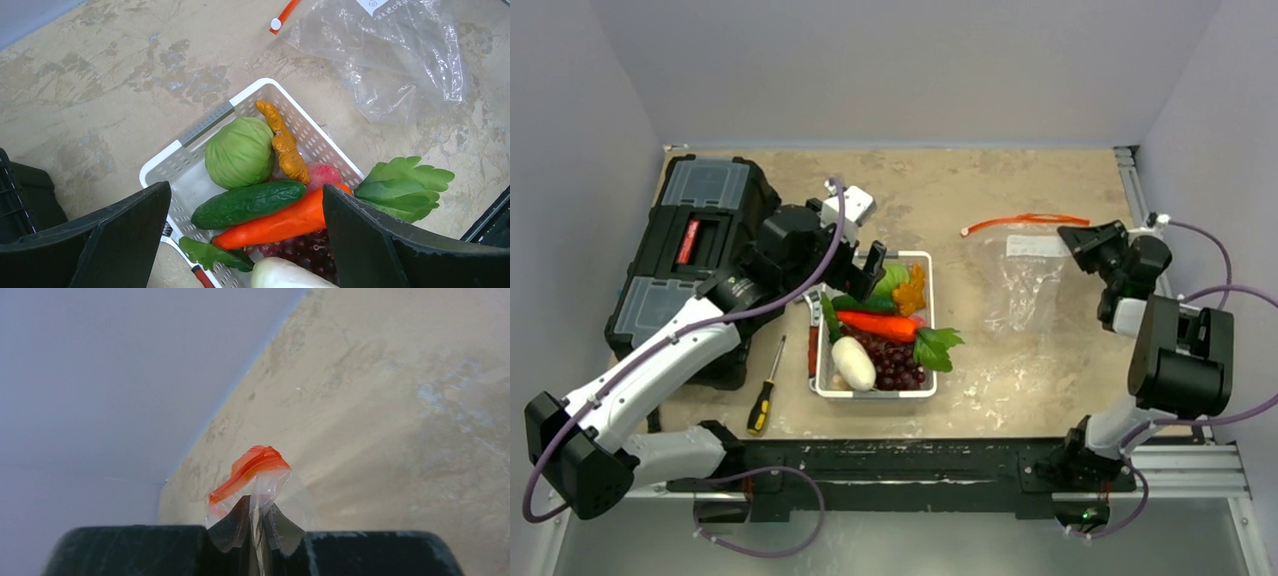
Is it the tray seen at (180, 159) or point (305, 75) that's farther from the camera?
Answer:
point (305, 75)
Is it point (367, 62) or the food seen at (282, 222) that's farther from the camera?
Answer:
point (367, 62)
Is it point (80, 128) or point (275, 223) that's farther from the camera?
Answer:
point (80, 128)
